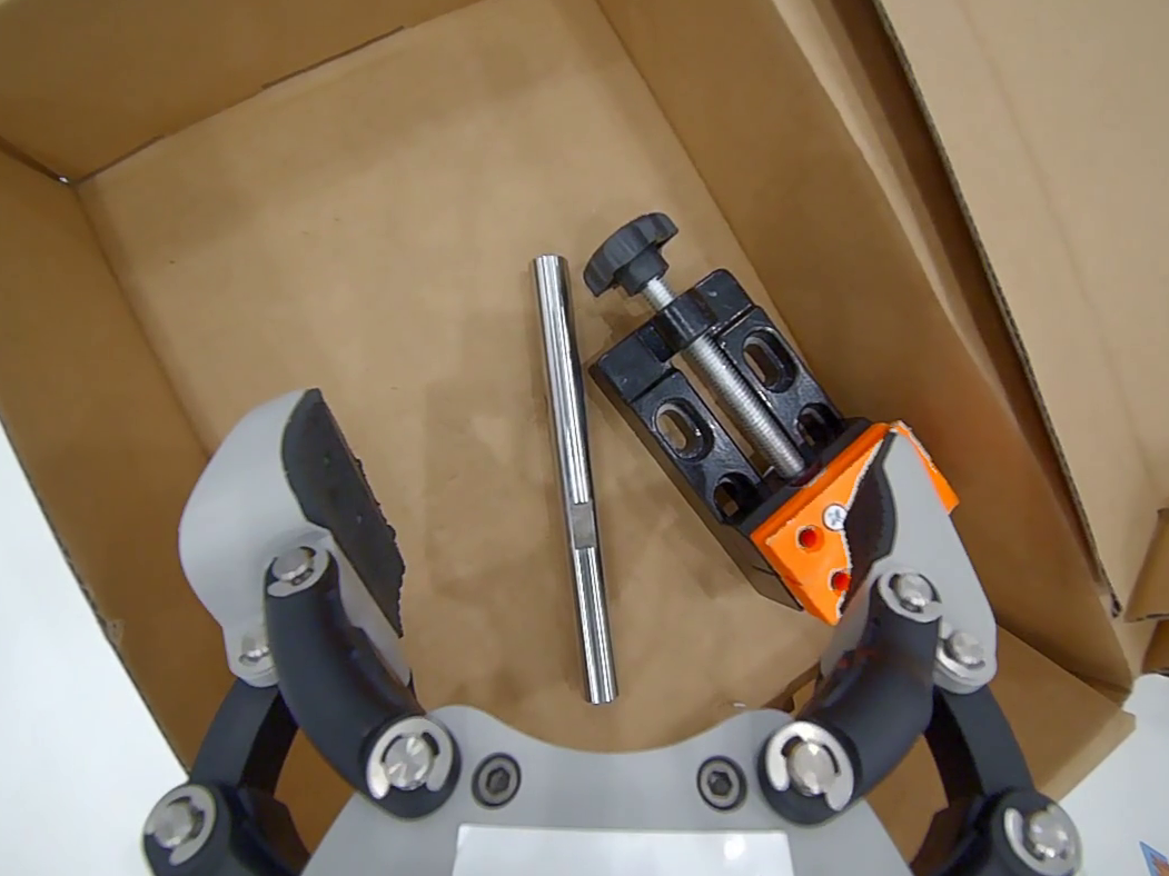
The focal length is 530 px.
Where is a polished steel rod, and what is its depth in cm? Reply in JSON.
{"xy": [575, 468], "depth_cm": 17.8}
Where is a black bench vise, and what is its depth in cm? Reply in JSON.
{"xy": [714, 402], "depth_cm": 18.5}
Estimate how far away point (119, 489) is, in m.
0.130
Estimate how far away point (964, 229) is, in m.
0.141
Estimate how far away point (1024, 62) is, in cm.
16.7
